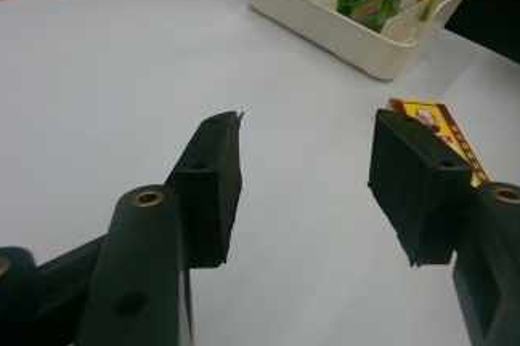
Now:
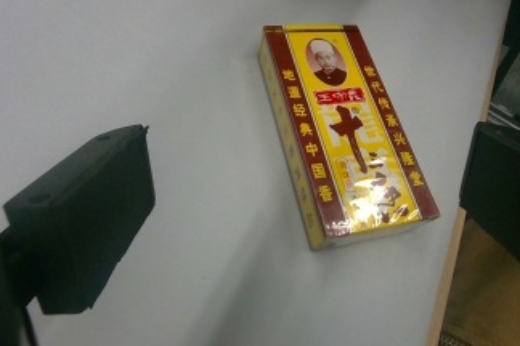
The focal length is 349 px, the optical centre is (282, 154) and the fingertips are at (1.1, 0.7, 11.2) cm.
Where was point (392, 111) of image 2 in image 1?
[470, 150]
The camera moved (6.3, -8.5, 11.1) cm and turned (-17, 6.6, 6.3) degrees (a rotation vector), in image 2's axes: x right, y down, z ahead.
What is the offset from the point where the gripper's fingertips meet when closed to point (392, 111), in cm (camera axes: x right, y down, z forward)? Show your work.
Match in image 1: (470, 150)
Lens distortion: small
Without the rotation = (470, 150) rotated by (17, -6.6, -6.3) degrees = (422, 27)
Disparity in y = 27 − 111 = -84 px
Pixels from centre = 27 − 154 = -127 px
Depth = (focal length × move down − pixels from centre × move ahead) ÷ disparity = (349 × (-8.5) − (-127) × 11.1) ÷ (-84) = (-2966.5 − (-1409.7)) ÷ (-84) = -1556.8 ÷ (-84) = 18.5 cm
Right of the camera = (x − centre x) × depth ÷ focal length = (392 − 282) × 18.5 ÷ 349 = 5.8 cm
Down from the camera = (y − centre y) × depth ÷ focal length = (111 − 154) × 18.5 ÷ 349 = -2.3 cm
From the fingertips = (right, down, depth) − fingertips = (5.8, -2.3, 18.5) − (1.1, 0.7, 11.2) = (4.7, -3.0, 7.3) cm
Is that point where the fingertips would close? no
